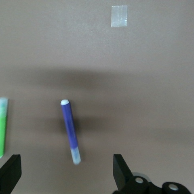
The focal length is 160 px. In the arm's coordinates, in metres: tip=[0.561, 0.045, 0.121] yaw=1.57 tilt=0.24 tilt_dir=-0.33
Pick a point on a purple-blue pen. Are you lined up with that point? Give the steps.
Purple-blue pen: pixel (70, 131)
Going straight down, the gripper lands at: (77, 110)
Offset right in the picture ≈ -0.014 m
Offset up in the picture ≈ -0.038 m
Picture right, in the arm's axes = (cos(yaw), sin(yaw)) = (cos(1.57), sin(1.57)) = (0.001, 1.000)
Picture up, in the arm's axes = (-sin(yaw), cos(yaw)) = (-1.000, 0.001)
Move = offset right × picture right + offset up × picture up = -0.014 × (0.001, 1.000) + (-0.038) × (-1.000, 0.001) = (0.038, -0.014) m
New position = tip + move = (0.561, 0.045) + (0.038, -0.014) = (0.599, 0.031) m
Length of the move = √(0.038² + (-0.014)²) = 0.040 m
Lined up (within 0.02 m)? 0.040 ≥ 0.02, so no
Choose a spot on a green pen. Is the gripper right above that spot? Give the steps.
Green pen: pixel (1, 129)
Going straight down, the gripper lands at: (77, 110)
Offset right in the picture ≈ -0.151 m
Offset up in the picture ≈ -0.038 m
Picture right, in the arm's axes = (cos(yaw), sin(yaw)) = (cos(1.57), sin(1.57)) = (0.001, 1.000)
Picture up, in the arm's axes = (-sin(yaw), cos(yaw)) = (-1.000, 0.001)
Move = offset right × picture right + offset up × picture up = -0.151 × (0.001, 1.000) + (-0.038) × (-1.000, 0.001) = (0.038, -0.151) m
New position = tip + move = (0.561, 0.045) + (0.038, -0.151) = (0.599, -0.106) m
Length of the move = √(0.038² + (-0.151)²) = 0.156 m
Lined up (within 0.02 m)? 0.156 ≥ 0.02, so no
